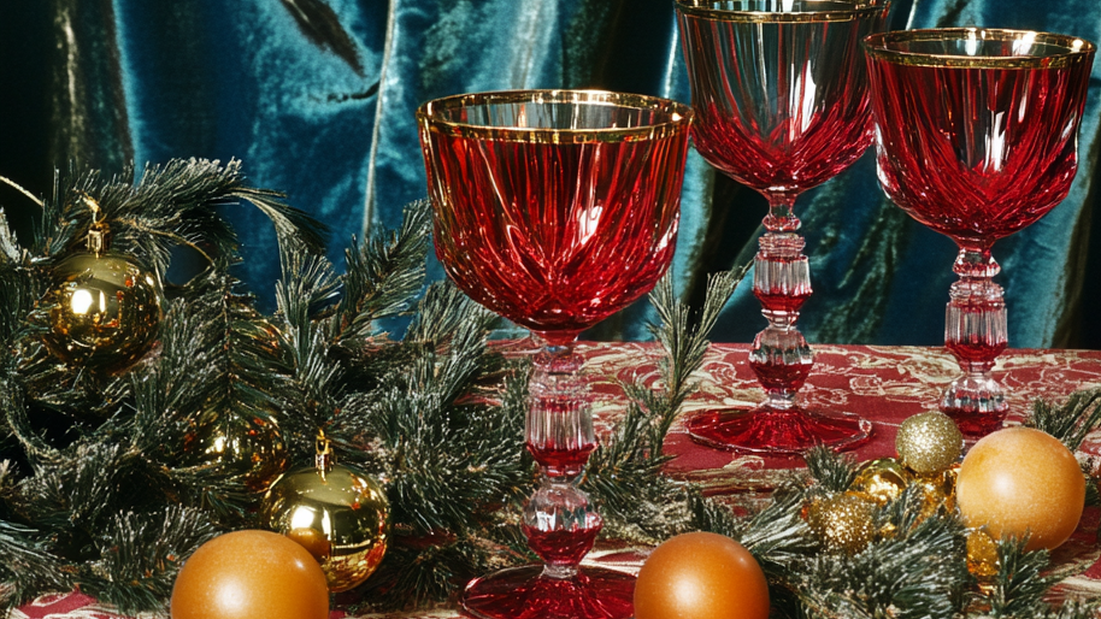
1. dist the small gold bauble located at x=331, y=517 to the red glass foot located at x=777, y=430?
9.5in
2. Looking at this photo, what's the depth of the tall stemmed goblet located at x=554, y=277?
29.9in
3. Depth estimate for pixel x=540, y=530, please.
30.3in
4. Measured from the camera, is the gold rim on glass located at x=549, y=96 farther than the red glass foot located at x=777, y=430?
No
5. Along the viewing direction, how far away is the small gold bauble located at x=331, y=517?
30.1in
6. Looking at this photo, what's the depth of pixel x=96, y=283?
33.3in
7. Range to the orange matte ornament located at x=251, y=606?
27.9in
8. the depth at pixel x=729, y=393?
39.7in
